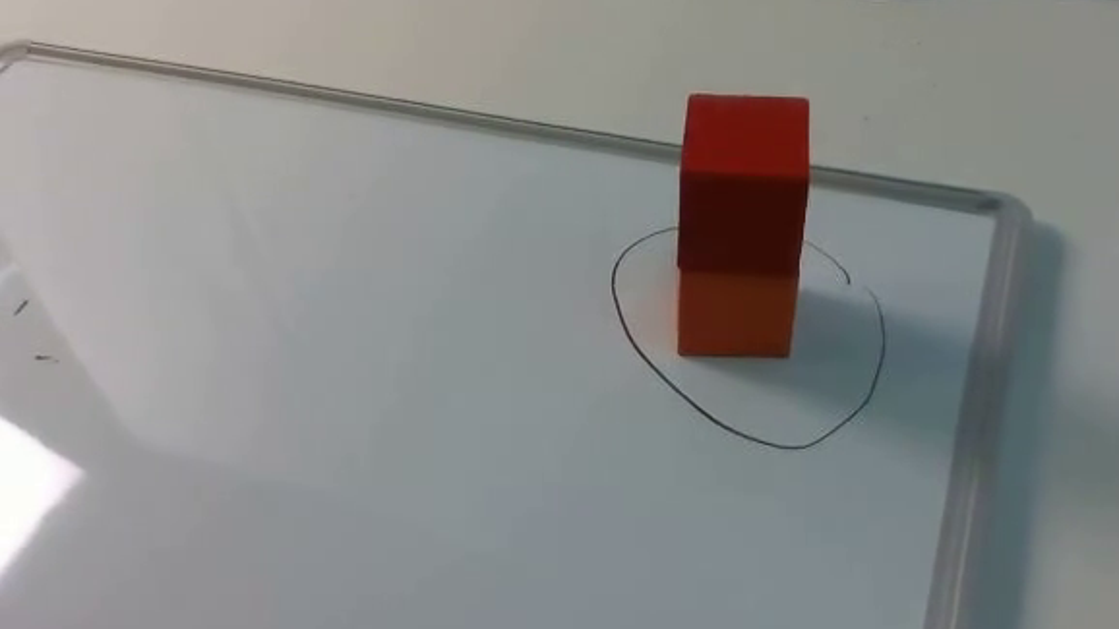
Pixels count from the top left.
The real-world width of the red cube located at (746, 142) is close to 47 mm.
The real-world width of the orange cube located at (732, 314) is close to 47 mm.
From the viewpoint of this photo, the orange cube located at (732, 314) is 489 mm away.
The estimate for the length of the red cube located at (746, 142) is 67 mm.
